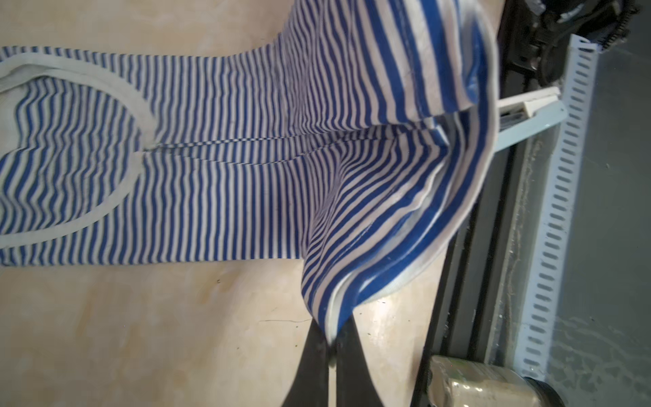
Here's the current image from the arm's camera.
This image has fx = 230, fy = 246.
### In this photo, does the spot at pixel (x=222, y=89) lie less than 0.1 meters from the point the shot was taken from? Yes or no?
no

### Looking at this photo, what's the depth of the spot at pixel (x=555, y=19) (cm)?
It's 28.1 centimeters away.

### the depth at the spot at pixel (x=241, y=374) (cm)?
Roughly 23.2 centimeters from the viewpoint.

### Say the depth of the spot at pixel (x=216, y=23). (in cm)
The camera is 27.0 centimeters from the spot at pixel (x=216, y=23).

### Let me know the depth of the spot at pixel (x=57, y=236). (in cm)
Looks like 23.4 centimeters.

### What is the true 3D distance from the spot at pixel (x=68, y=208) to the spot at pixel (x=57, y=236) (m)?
Approximately 0.028 meters.

